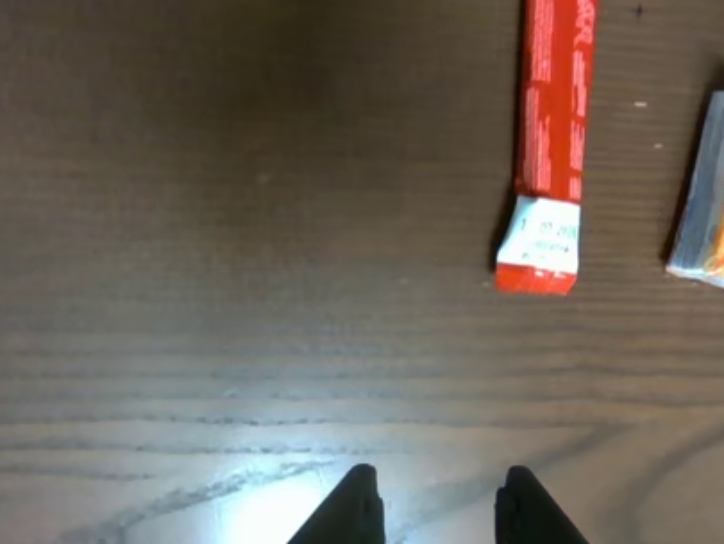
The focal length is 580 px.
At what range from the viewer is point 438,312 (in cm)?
21.0

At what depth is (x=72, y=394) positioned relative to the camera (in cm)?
19.5

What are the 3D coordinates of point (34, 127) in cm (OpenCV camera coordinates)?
(-9.7, -4.3, 18.9)

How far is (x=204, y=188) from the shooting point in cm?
19.7

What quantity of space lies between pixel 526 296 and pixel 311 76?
10.9 cm

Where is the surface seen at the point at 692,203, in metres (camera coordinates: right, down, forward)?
(0.127, -0.027, 0.210)

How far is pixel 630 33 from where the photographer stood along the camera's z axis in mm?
214

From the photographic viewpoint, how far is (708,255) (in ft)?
0.638

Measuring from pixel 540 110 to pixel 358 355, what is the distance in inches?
4.23

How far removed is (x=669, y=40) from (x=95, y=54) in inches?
8.04

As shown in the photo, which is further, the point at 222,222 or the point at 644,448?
the point at 644,448

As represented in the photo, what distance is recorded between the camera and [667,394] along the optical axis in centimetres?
22.5

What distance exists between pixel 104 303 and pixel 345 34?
0.117 m

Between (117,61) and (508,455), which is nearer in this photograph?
(117,61)

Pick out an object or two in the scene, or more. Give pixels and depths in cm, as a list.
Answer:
- sachet [556,113]: 20.0 cm

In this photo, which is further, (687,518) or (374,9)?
(687,518)

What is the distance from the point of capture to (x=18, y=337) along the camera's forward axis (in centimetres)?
19.2

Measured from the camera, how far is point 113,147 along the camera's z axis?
0.632 ft
